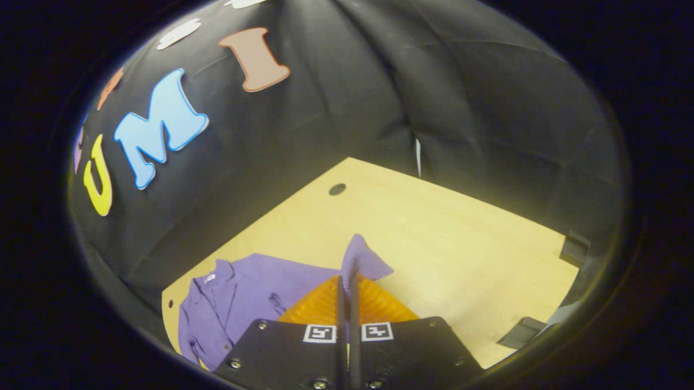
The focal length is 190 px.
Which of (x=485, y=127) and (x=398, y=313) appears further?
(x=485, y=127)

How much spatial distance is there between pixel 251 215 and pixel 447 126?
0.738m

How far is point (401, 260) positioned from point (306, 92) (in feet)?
1.864

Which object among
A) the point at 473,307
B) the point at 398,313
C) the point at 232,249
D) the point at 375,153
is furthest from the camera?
the point at 375,153

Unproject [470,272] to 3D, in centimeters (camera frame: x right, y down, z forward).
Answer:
(18.5, 13.1, 21.0)

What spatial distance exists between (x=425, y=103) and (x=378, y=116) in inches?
6.58

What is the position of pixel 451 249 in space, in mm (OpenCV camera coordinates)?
(172, 101, 258)

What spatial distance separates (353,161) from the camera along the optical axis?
0.666 meters

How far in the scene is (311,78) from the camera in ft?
1.514

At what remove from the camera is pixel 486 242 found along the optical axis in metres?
0.233

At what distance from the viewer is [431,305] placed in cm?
19.7

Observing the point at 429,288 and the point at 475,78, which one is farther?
the point at 475,78

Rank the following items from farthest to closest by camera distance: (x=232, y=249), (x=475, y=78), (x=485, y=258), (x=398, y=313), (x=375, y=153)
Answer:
(x=375, y=153)
(x=232, y=249)
(x=475, y=78)
(x=485, y=258)
(x=398, y=313)

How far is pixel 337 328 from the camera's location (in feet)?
0.217

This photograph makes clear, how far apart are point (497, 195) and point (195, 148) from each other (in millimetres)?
988

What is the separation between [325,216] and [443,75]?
57.8cm

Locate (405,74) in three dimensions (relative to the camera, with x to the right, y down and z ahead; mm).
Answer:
(188, -441, 453)

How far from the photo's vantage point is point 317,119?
54.6 cm

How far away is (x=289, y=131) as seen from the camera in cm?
52.3

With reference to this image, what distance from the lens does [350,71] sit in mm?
470

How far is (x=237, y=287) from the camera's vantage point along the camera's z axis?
0.332 m

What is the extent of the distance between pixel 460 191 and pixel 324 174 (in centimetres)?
52.5
